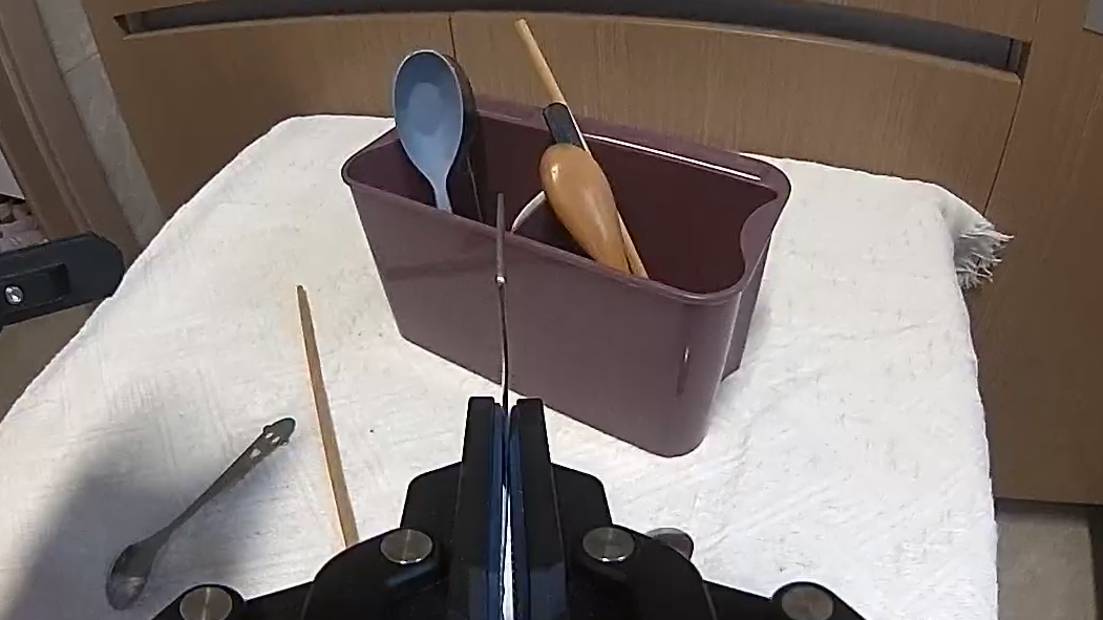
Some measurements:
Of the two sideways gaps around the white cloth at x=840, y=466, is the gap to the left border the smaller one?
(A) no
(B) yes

(A) no

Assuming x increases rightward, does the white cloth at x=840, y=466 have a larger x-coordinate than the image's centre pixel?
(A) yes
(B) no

(A) yes

